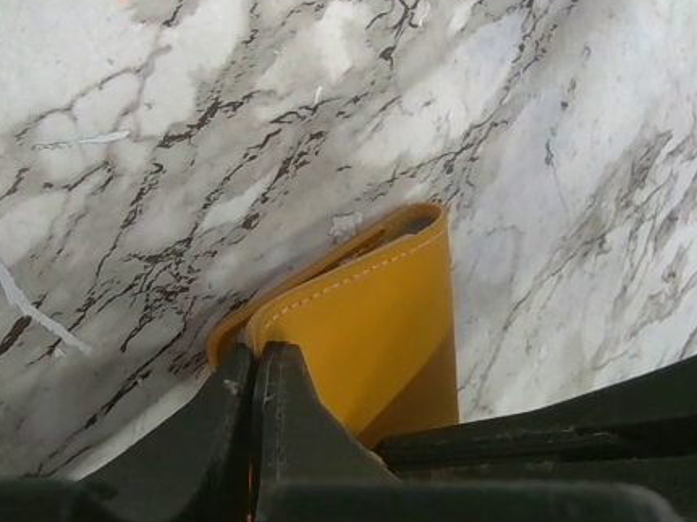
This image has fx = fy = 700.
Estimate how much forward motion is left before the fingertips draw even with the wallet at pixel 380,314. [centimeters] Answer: ~1.9 centimeters
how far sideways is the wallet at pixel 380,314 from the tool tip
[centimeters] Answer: Right: 2.9 centimeters
